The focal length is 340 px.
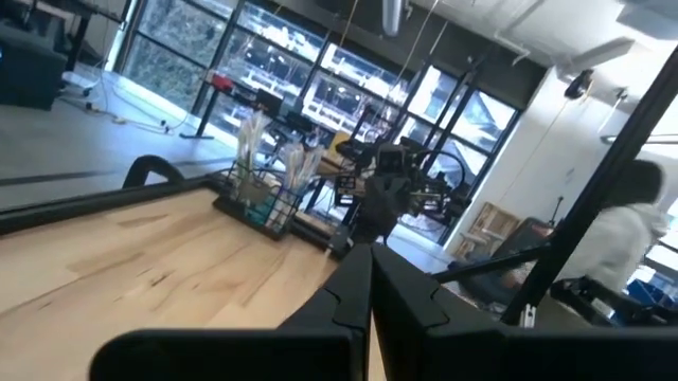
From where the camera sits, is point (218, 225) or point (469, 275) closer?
point (218, 225)

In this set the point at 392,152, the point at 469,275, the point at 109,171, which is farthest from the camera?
the point at 109,171

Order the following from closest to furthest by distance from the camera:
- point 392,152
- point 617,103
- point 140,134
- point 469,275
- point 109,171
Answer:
point 392,152 < point 469,275 < point 109,171 < point 140,134 < point 617,103

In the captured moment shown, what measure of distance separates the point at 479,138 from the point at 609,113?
4.831 ft

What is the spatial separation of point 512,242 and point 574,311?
7.219ft

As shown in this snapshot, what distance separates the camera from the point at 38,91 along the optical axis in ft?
9.406

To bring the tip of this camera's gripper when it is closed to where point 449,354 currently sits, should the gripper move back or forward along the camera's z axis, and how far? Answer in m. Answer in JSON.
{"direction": "back", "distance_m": 0.061}

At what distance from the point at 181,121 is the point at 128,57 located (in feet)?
3.837

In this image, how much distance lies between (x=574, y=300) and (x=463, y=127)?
4.017m

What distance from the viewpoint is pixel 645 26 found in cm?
256.8

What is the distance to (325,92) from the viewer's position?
4.603m

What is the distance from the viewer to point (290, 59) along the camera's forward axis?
15.049 feet

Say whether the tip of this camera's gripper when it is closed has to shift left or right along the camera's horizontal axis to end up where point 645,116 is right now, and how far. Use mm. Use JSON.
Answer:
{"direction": "right", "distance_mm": 556}

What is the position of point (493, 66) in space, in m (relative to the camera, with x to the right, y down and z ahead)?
(1.967, -1.654, 4.410)

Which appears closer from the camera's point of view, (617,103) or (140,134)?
(140,134)

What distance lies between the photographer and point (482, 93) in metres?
4.496

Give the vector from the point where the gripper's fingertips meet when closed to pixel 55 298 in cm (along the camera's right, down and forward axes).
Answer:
(-27.4, 7.8, 20.4)

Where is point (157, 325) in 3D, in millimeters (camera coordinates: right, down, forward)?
(-185, 133, 343)

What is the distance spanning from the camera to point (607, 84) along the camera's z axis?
13.168ft

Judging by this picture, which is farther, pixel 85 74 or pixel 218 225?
pixel 85 74

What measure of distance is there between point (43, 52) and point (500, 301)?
397.8cm

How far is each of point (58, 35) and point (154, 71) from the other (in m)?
1.548

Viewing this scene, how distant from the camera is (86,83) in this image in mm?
3881

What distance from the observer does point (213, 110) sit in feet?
15.398

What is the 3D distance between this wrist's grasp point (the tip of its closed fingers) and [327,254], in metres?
0.638

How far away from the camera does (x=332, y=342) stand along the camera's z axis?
35 mm

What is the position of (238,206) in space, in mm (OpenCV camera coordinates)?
(-202, 26, 677)
